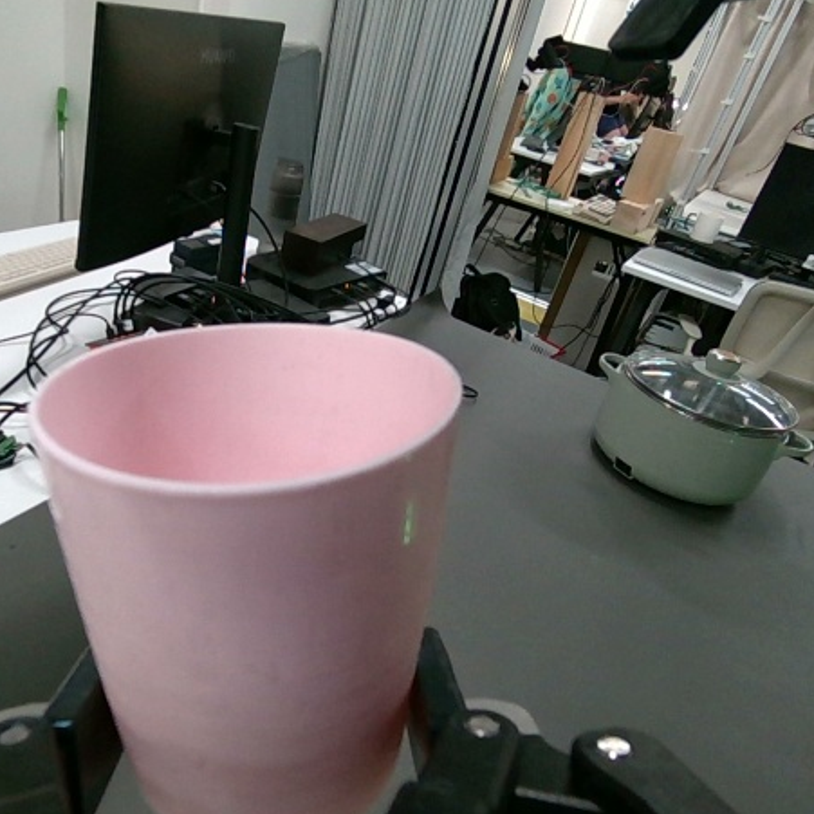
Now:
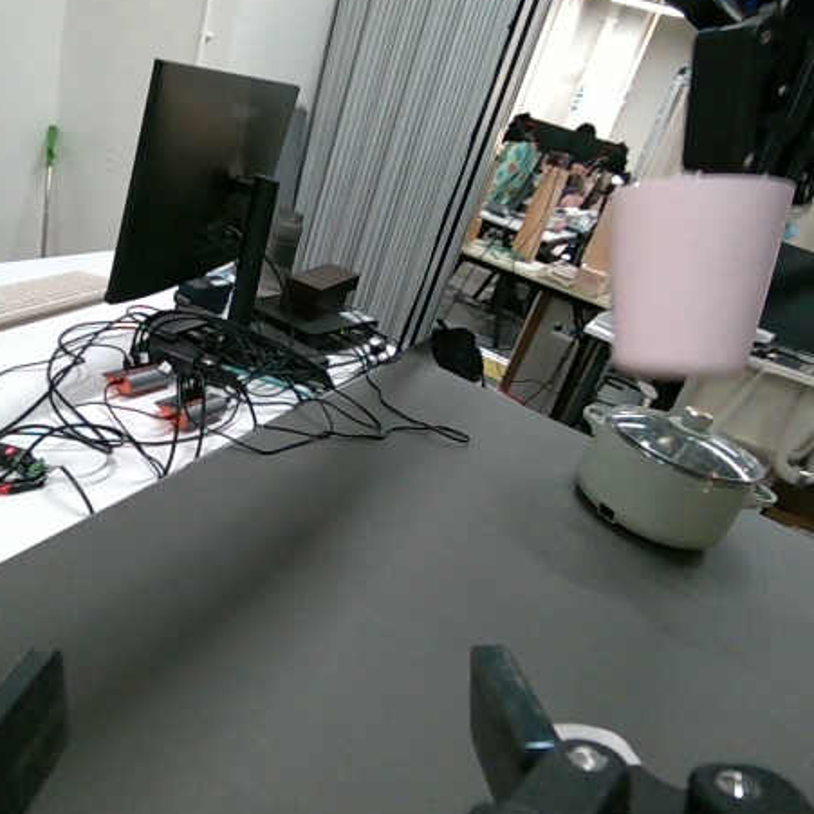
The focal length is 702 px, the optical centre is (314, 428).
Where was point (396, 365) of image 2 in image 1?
[404, 318]
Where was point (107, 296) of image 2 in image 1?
[78, 264]
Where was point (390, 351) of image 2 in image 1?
[399, 303]
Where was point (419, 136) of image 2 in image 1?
[439, 70]
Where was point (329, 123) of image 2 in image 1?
[345, 63]
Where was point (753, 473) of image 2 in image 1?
[787, 420]
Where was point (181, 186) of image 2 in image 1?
[148, 142]
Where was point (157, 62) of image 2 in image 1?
[100, 5]
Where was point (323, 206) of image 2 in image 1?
[343, 153]
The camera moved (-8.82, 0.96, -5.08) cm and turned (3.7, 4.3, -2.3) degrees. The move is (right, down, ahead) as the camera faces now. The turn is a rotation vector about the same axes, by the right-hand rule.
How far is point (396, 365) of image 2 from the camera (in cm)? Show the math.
Match in image 1: (404, 318)
Lens distortion: small
Corrected for the turn = (404, 318) rotated by (-3.7, -4.3, 2.3) degrees = (354, 367)
Parallax in x = 354 - 396 = -42 px
Pixels from centre = 354 - 314 = 40 px
Depth = (focal length × move right - pixels from centre × move ahead) / parallax = (702 × (-8.82) - 40 × (-5.08)) / (-42) = (-6191.64 - (-203.2)) / (-42) = -5988.44 / (-42) = 142.6 cm
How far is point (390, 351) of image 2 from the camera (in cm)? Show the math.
Match in image 1: (399, 303)
Lens distortion: small
Corrected for the turn = (399, 303) rotated by (-3.7, -4.3, 2.3) degrees = (349, 352)
Parallax in x = 349 - 390 = -41 px
Pixels from centre = 349 - 314 = 35 px
Depth = (focal length × move right - pixels from centre × move ahead) / parallax = (702 × (-8.82) - 35 × (-5.08)) / (-41) = (-6191.64 - (-177.8)) / (-41) = -6013.84 / (-41) = 146.7 cm
